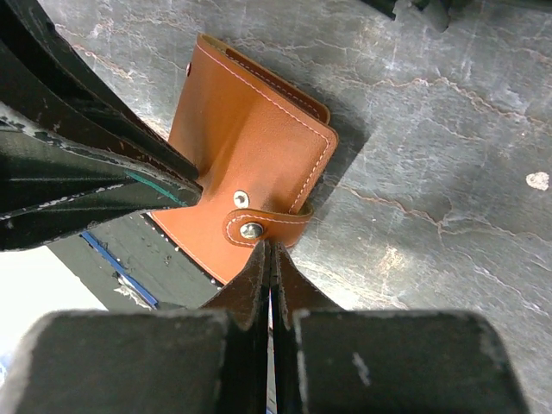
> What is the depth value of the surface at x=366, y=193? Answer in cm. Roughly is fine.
around 15 centimeters
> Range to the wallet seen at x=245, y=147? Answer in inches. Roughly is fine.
around 6 inches
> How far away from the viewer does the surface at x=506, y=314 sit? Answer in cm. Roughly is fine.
around 14 centimeters
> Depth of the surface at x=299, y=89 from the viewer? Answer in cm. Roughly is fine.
around 15 centimeters
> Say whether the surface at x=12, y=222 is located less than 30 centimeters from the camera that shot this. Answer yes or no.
yes
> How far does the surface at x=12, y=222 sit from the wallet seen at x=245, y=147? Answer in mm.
around 94 millimeters
